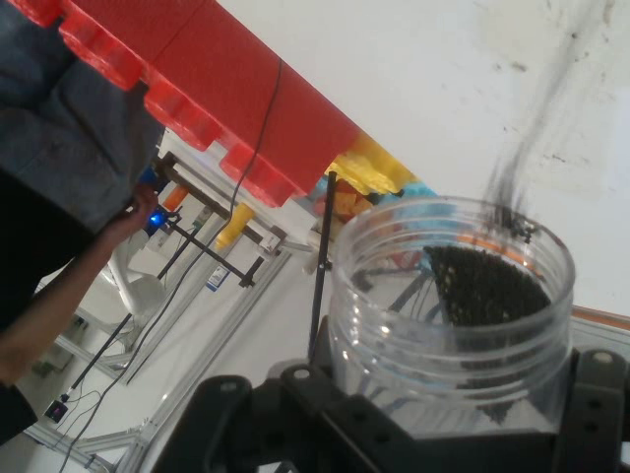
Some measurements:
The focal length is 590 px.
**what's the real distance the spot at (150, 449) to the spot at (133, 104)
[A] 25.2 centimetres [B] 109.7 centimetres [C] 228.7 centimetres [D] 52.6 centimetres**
[C]

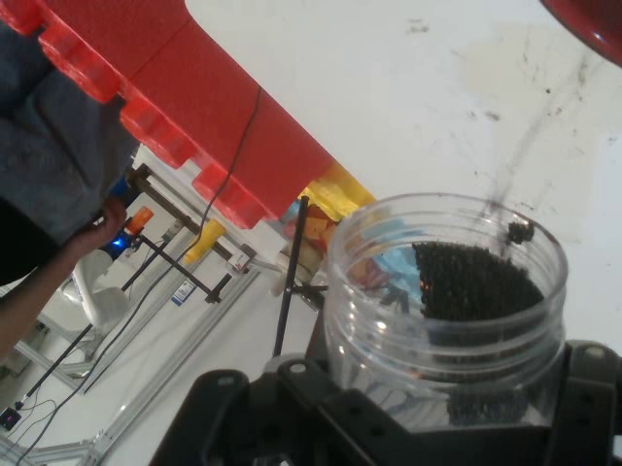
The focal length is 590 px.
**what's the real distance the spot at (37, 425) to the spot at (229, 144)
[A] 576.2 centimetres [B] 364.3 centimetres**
[B]

